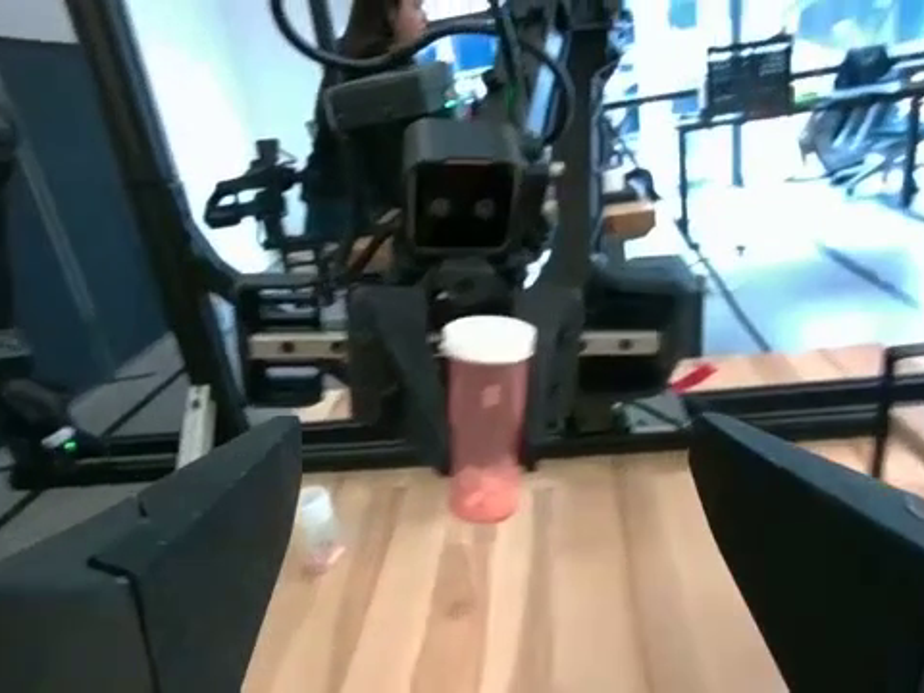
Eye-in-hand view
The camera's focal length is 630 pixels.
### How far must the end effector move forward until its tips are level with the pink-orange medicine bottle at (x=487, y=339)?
7.6 cm.

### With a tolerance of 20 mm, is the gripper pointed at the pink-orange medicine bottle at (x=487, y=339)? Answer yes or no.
Yes.

